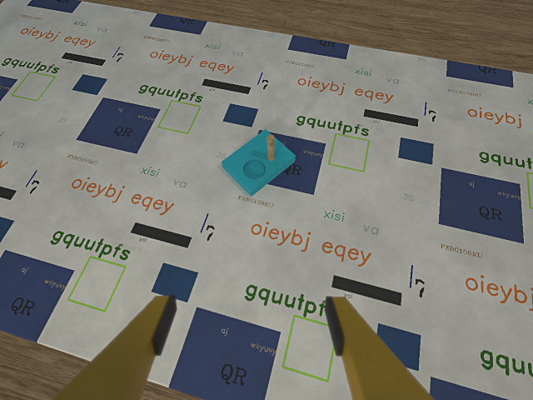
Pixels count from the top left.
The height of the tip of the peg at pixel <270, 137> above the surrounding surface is 0.043 m.
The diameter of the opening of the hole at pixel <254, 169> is 0.029 m.
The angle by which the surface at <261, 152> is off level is 0°.
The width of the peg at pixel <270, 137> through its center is 0.008 m.
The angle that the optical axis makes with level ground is 65°.
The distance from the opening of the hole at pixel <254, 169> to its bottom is 0.006 m.
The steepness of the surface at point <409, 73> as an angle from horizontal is 0°.
